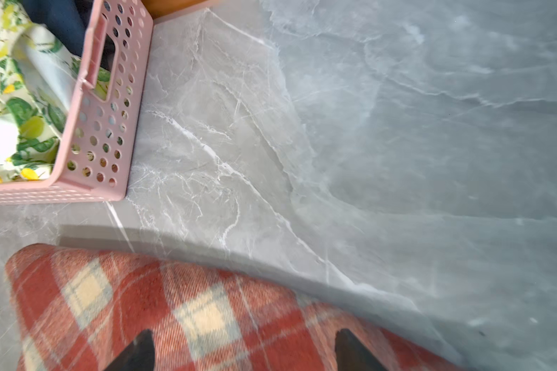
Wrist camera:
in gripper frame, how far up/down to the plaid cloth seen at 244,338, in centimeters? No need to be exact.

8 centimeters down.

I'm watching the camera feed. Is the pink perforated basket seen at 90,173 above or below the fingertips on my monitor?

Above.

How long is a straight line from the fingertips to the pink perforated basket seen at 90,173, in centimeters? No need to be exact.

Around 22 centimeters.

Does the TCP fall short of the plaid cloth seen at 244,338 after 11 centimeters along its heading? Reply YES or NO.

NO.

